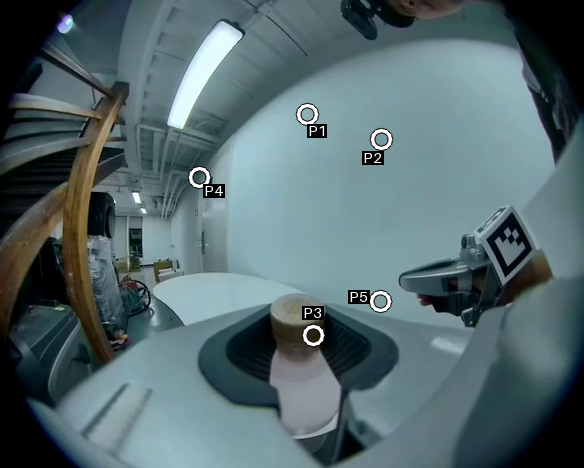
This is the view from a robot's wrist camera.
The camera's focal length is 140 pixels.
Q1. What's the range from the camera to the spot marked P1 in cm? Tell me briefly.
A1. Close to 63.6 cm.

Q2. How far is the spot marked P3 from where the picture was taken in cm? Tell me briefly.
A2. Somewhere near 7.7 cm.

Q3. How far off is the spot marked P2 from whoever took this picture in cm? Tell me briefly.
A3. I'd say 43.6 cm.

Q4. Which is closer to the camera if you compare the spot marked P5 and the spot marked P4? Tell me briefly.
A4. The spot marked P5 is closer.

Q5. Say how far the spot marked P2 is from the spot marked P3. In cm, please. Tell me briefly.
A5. Just about 67.4 cm.

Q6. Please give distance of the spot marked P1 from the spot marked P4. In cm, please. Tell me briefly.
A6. roughly 195.1 cm

